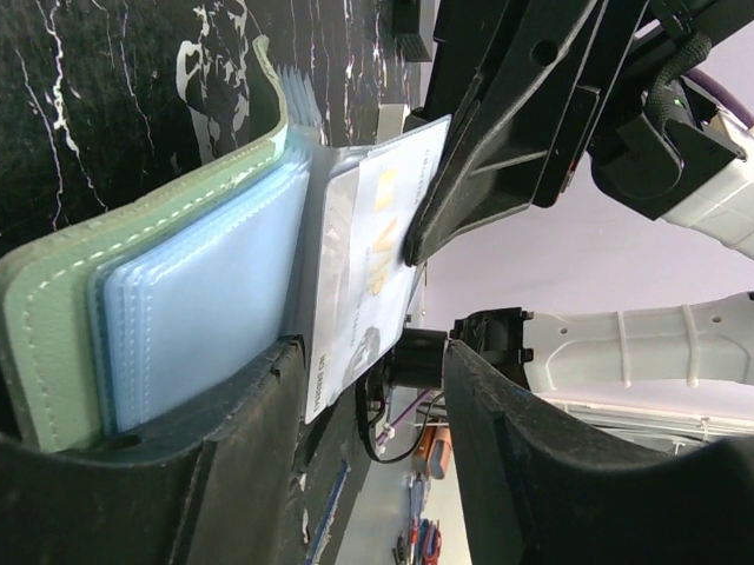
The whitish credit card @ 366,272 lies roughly 1 in from the fingertips.
